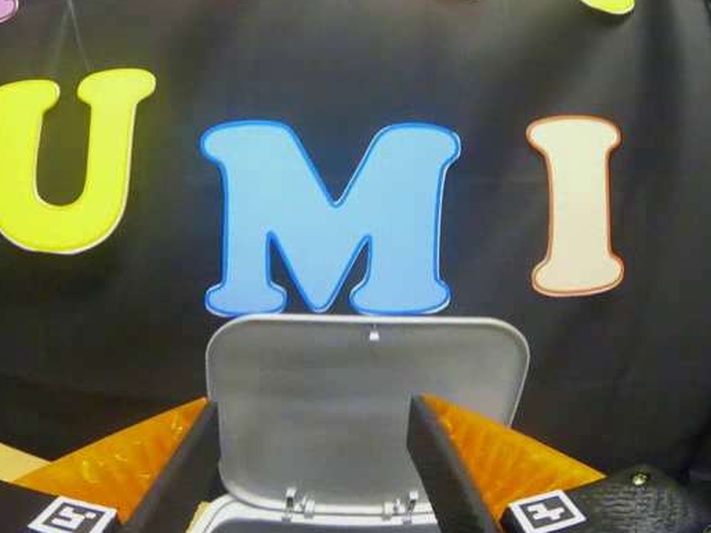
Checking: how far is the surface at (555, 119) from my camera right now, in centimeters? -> 55.3 cm
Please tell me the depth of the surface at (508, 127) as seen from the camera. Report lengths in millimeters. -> 552 mm
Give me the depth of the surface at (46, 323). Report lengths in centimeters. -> 54.3 cm
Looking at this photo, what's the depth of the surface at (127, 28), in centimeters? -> 48.9 cm
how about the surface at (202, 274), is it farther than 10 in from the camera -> yes
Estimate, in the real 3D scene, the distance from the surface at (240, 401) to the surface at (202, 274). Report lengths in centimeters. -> 34.7 cm
